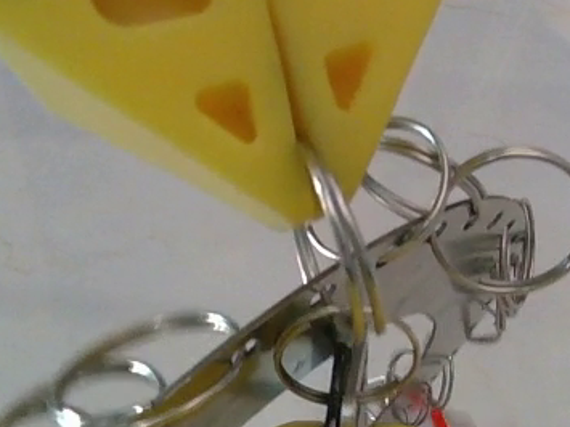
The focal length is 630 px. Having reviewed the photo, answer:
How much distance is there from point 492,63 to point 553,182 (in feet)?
0.438

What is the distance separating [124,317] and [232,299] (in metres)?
0.043

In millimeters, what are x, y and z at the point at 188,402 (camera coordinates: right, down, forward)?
(-13, 26, 88)

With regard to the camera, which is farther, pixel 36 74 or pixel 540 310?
pixel 540 310

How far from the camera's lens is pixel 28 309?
0.250m

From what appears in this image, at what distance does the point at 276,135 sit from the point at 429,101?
13.85 inches

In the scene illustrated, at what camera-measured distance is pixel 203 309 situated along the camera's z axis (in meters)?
0.257

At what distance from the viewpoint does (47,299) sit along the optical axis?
0.834 feet

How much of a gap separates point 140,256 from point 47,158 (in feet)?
0.265

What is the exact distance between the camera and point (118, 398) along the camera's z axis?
0.225m

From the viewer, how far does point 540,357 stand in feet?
0.835

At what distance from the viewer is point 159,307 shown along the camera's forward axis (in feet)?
0.841

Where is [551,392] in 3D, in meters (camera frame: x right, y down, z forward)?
(0.106, 0.072, 0.242)

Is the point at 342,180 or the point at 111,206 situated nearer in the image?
the point at 342,180

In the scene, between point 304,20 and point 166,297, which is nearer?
point 304,20

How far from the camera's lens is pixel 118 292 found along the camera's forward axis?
0.260m

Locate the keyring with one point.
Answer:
(439, 272)

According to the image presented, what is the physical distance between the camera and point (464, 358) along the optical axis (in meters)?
0.250
